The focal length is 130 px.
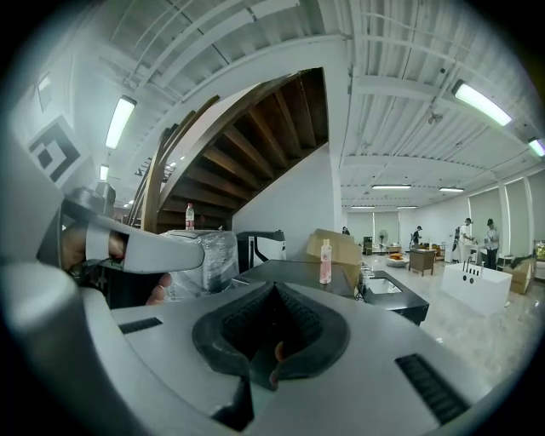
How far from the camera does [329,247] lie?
59.7 centimetres

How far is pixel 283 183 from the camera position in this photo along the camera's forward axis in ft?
6.664

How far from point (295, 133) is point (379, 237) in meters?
5.221

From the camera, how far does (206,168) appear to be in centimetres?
129.9

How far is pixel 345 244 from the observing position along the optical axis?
1244mm

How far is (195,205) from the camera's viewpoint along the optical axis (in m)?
1.644

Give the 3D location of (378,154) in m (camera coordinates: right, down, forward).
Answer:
(2.105, -1.323, 2.038)

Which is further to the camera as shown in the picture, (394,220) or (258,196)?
(394,220)

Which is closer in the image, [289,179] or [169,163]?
[169,163]

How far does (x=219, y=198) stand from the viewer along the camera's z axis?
1.808m

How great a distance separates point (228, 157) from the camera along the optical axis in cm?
132.1

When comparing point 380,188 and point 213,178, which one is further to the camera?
point 380,188

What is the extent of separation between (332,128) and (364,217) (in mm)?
4593

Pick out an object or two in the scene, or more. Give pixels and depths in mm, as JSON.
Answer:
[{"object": "bottle", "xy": [325, 261], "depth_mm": 575}, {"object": "machine", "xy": [295, 273], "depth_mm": 728}]

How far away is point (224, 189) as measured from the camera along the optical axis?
5.259ft

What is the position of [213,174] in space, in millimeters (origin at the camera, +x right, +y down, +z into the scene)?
(-734, -531, 1406)

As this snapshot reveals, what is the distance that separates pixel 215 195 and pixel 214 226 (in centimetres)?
64.9

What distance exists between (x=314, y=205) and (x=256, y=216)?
0.953m
